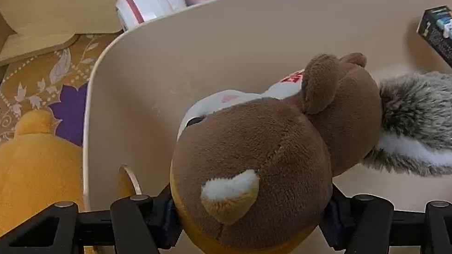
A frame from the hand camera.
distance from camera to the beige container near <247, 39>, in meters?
around 0.216 m
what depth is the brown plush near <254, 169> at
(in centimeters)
around 9.5 cm
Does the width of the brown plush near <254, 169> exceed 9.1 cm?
no
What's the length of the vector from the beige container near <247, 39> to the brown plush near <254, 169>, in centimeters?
around 13.4 cm
